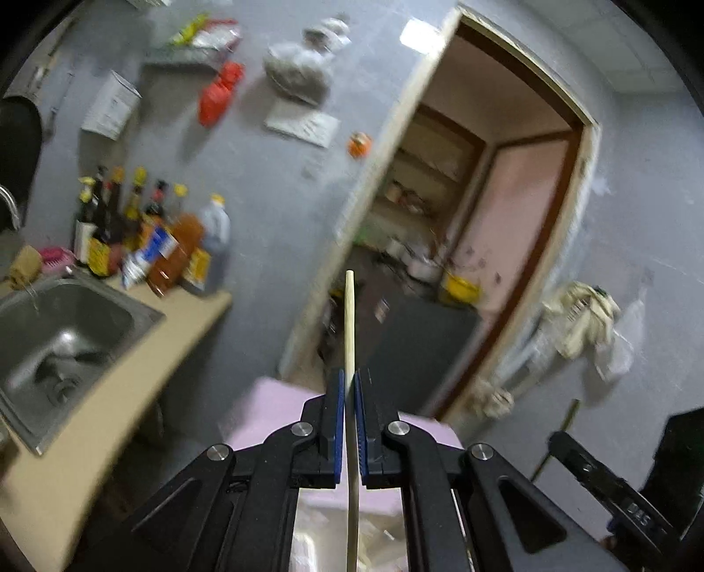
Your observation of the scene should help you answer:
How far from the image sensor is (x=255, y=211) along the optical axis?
2.133 ft

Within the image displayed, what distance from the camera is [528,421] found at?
0.766 meters

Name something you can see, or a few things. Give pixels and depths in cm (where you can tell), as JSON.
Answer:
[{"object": "wooden counter", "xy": [131, 387], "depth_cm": 30.1}, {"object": "pale wooden chopstick", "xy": [349, 325]}, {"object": "steel sink", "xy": [57, 334]}, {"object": "open doorway", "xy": [462, 246], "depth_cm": 174.9}]

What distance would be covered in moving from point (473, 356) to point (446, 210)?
4.344 feet

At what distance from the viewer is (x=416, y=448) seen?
7.0cm

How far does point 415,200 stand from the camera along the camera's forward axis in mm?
1933

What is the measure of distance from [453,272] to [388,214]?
0.667 m

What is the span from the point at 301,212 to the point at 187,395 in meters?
0.756

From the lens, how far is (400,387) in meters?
1.357

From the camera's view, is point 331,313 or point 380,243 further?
point 380,243

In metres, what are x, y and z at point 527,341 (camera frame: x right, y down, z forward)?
(0.679, 0.130, 0.855)

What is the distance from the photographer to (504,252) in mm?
1281

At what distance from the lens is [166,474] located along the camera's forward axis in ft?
2.417

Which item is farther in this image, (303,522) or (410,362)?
(410,362)

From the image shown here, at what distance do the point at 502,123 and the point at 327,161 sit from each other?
74.88 inches

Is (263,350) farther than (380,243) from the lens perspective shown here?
No

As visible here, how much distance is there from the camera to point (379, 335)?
123.1 centimetres

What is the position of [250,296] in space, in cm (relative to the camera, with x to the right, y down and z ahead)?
(-27.7, -2.8, 73.4)
